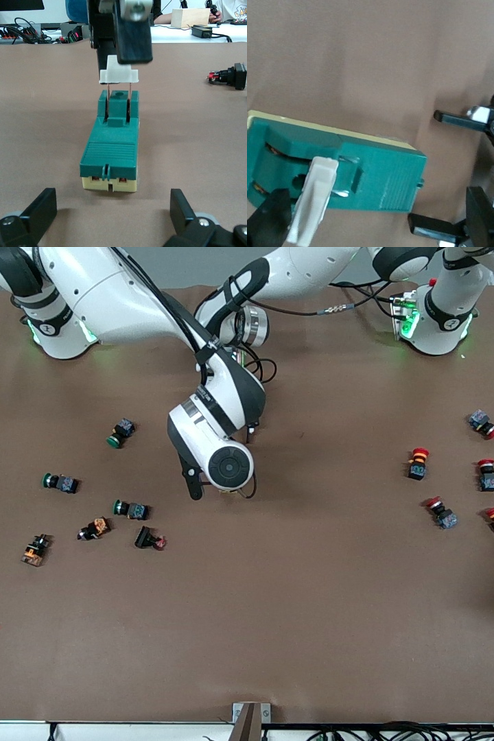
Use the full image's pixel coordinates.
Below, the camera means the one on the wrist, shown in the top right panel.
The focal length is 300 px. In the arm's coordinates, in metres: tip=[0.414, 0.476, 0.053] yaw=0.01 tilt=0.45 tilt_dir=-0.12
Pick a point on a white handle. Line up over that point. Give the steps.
White handle: pixel (314, 202)
Spot straight below the gripper: (364, 174)
Gap right in the picture ≈ -0.036 m
Gap up in the picture ≈ 0.008 m, after correcting for the viewing angle (in raw pixels, the point is below the landing spot)
Picture right, in the arm's axes = (cos(yaw), sin(yaw)) = (cos(0.01), sin(0.01)) = (1.000, 0.010)
Picture up, in the arm's axes = (-sin(yaw), cos(yaw)) = (-0.010, 1.000)
Move = gap right * picture right + gap up * picture up = -0.036 * (1.000, 0.010) + 0.008 * (-0.010, 1.000) = (-0.036, 0.008) m
Target = tip + move = (0.414, 0.476) + (-0.036, 0.008) = (0.378, 0.484) m
Distance to move = sqrt((-0.036)^2 + 0.008^2) = 0.037 m
Lined up to begin with (within 0.02 m)? 0.037 >= 0.02, so no
